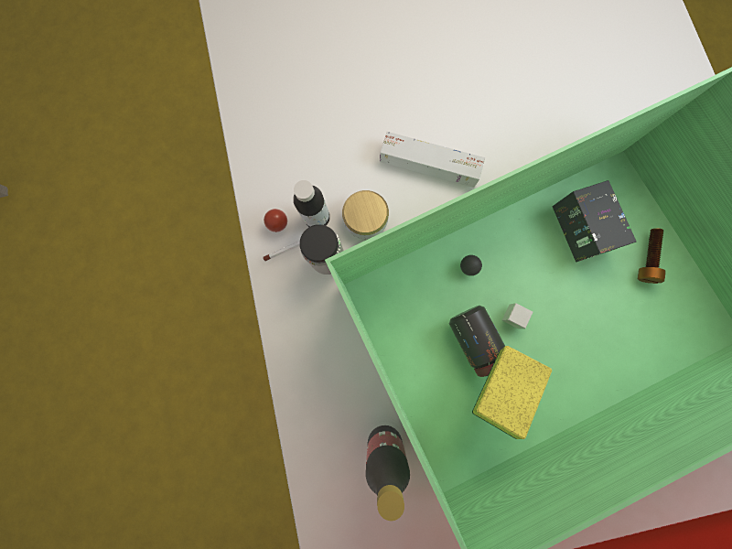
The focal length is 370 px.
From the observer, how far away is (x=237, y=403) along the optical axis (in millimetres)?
1533

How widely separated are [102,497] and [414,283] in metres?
1.670

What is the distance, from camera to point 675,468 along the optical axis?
0.420 meters

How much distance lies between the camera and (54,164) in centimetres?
172.5

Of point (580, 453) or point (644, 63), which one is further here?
point (644, 63)

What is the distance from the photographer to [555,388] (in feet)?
2.082

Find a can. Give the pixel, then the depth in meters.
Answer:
(365, 214), 0.659 meters

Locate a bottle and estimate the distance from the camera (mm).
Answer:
(310,204), 585 mm

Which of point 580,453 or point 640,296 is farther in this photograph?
point 640,296

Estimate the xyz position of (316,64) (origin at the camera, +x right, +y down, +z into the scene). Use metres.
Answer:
(-0.102, -0.429, 0.749)

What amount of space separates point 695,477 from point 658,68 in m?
0.758

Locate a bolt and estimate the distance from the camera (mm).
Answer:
[653,260], 639 mm

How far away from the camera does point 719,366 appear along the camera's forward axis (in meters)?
0.587

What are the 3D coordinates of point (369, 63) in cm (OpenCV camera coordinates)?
(0.7, -42.9, 74.6)

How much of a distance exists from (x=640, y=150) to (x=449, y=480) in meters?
0.676

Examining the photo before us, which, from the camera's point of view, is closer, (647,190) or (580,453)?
(580,453)

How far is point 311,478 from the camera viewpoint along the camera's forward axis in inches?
24.54

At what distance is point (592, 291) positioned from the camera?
0.660m

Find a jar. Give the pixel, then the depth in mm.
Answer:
(478, 339), 588 mm

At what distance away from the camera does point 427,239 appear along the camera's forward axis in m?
0.627

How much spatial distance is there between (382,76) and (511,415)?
0.663 metres
